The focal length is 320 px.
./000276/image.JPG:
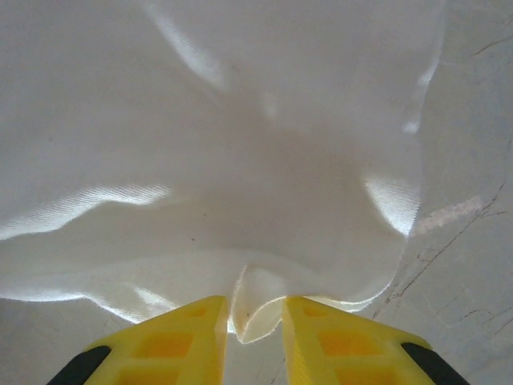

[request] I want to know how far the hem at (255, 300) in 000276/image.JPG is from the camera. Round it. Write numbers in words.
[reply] eleven centimetres
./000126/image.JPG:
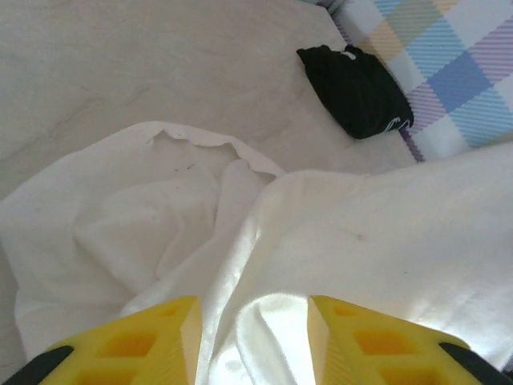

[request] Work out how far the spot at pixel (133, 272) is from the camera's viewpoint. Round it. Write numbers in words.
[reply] twenty-two centimetres
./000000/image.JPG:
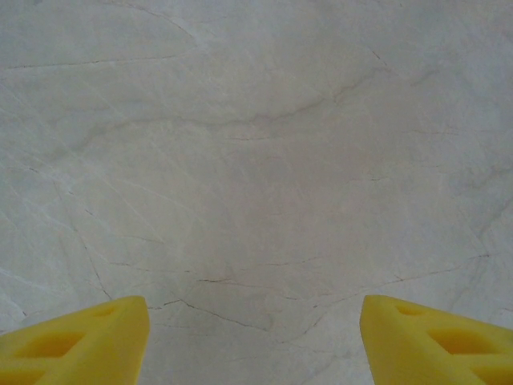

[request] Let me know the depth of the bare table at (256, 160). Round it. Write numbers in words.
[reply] twenty-two centimetres
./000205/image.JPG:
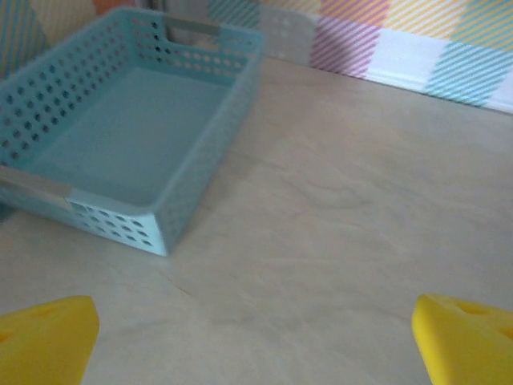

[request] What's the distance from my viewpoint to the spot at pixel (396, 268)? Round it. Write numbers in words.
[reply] twenty-eight centimetres
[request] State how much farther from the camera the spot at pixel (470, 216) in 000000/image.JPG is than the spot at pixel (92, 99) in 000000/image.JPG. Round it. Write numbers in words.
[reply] seven centimetres
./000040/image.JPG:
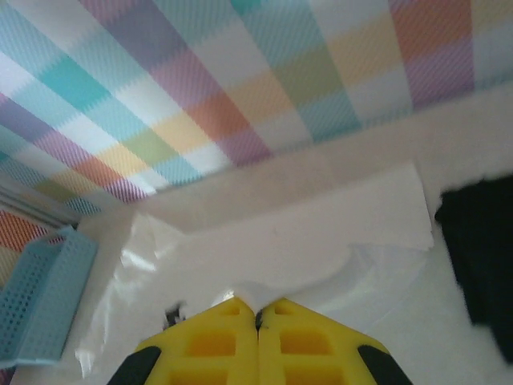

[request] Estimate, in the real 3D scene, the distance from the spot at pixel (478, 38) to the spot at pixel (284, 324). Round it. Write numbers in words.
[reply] fifty-two centimetres
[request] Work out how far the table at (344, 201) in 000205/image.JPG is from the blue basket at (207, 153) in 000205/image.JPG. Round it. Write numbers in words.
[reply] fifteen centimetres
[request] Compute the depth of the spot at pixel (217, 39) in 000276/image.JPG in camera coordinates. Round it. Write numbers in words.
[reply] ten centimetres
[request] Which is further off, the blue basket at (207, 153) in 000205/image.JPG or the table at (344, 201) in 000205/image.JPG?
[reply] the table
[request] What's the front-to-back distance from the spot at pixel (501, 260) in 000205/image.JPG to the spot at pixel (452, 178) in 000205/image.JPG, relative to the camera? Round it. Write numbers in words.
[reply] seven centimetres
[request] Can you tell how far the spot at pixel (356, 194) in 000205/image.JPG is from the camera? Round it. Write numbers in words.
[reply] thirty-four centimetres
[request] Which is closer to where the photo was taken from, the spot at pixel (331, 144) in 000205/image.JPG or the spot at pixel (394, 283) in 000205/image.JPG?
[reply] the spot at pixel (394, 283) in 000205/image.JPG
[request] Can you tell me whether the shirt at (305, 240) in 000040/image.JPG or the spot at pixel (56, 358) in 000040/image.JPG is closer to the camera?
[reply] the shirt at (305, 240) in 000040/image.JPG
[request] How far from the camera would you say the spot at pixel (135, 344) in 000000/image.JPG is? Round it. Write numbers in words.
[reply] nine centimetres
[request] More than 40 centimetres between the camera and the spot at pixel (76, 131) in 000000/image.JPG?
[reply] no
